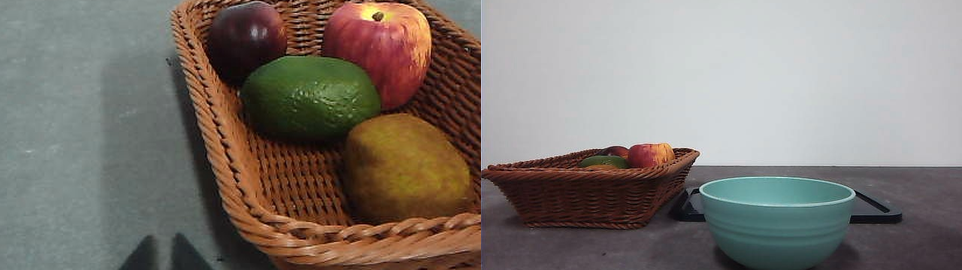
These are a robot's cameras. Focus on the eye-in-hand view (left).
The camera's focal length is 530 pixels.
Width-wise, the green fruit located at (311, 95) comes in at 6 centimetres.
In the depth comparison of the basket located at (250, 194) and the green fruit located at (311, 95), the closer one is the basket.
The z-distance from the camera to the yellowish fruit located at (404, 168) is 25 centimetres.
